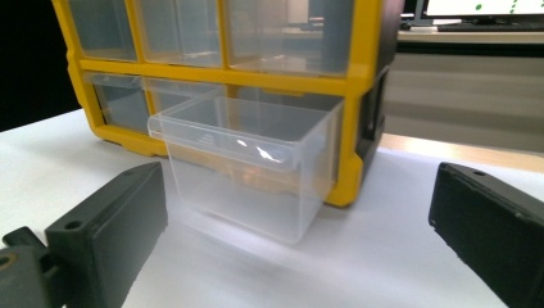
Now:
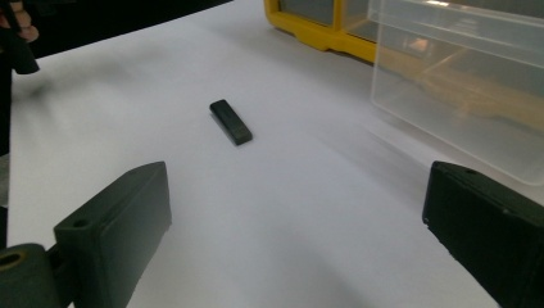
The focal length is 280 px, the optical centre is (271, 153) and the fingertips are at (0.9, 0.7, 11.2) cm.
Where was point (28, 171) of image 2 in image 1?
out of view
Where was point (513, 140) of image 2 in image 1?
[290, 209]
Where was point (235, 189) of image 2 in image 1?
out of view
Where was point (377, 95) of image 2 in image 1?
[185, 193]
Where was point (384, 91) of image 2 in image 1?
[191, 188]
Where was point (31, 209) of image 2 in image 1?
out of view
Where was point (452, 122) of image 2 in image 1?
[248, 203]
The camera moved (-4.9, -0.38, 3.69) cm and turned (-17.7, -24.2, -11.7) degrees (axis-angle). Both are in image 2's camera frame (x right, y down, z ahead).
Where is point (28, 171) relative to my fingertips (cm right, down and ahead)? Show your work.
In image 1: out of view, so can't triangulate
Depth ≈ 24.0 cm
Right of the camera ≈ -21.1 cm
Down from the camera ≈ 1.5 cm
Offset = (right, down, depth) - fingertips = (-21.1, 1.5, 24.0) - (0.9, 0.7, 11.2) = (-22.0, 0.8, 12.8) cm
Between the fingers? no
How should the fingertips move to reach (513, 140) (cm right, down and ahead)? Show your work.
In image 1: (290, 209)
Lens distortion: small
Corrected for the turn = (290, 209) rotated by (17.7, 24.2, 11.7) degrees = (415, 139)
Parallax in x = 415 - 513 = -98 px
Pixels from centre = 415 - 271 = 144 px
Depth = (focal length × move right - pixels from centre × move ahead) / parallax = (280 × (-4.9) - 144 × 3.69) / (-98) = (-1372 - 531.36) / (-98) = -1903.36 / (-98) = 19.4 cm
Right of the camera ≈ 17.0 cm
Down from the camera ≈ -0.9 cm
Offset = (right, down, depth) - fingertips = (17.0, -0.9, 19.4) - (0.9, 0.7, 11.2) = (16.1, -1.6, 8.2) cm
Between the fingers? no
